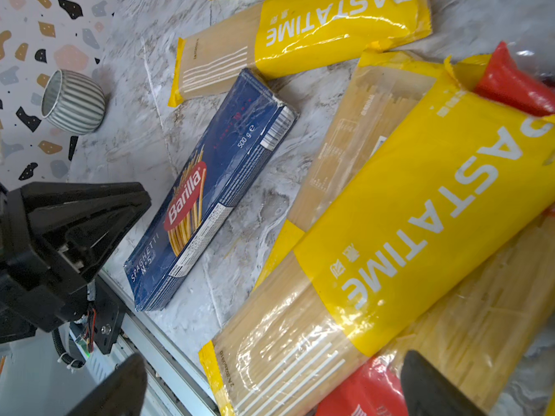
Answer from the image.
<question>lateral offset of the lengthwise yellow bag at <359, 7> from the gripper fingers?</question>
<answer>71 millimetres to the right</answer>
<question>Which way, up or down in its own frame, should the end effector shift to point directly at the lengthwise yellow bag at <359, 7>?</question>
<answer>up</answer>
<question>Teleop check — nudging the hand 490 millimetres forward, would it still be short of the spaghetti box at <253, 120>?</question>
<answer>no</answer>
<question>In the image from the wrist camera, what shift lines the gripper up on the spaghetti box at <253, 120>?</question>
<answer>16 millimetres to the left; 36 millimetres up</answer>
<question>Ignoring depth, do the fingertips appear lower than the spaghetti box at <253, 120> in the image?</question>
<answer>yes</answer>
